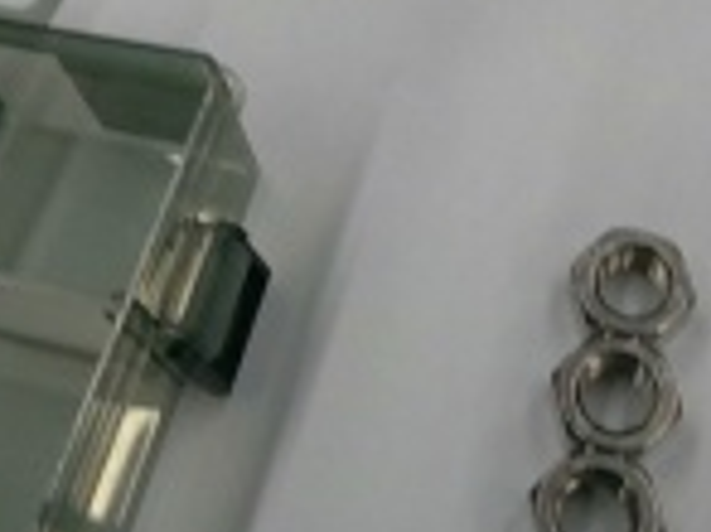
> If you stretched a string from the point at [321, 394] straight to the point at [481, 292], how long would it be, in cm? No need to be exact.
4 cm
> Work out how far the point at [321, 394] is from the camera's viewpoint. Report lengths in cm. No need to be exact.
20 cm
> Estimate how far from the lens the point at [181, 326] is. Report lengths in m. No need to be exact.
0.18 m
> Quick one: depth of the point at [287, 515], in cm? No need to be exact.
20 cm
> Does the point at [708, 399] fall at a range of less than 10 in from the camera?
yes
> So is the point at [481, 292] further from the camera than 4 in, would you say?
yes
